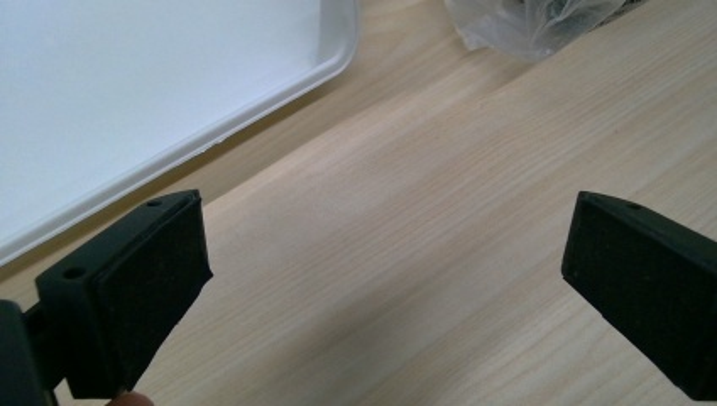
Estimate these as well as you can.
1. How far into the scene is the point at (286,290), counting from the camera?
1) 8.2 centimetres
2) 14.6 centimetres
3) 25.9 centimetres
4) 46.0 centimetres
2) 14.6 centimetres
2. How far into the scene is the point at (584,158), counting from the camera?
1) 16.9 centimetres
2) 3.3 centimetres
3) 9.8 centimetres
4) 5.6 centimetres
1) 16.9 centimetres
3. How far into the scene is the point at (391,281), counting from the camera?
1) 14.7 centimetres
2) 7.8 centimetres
1) 14.7 centimetres
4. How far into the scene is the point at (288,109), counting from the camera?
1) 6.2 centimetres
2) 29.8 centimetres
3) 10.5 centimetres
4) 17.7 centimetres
4) 17.7 centimetres
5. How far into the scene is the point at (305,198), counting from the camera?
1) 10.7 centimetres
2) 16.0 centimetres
2) 16.0 centimetres
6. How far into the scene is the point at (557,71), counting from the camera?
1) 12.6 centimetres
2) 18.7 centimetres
2) 18.7 centimetres
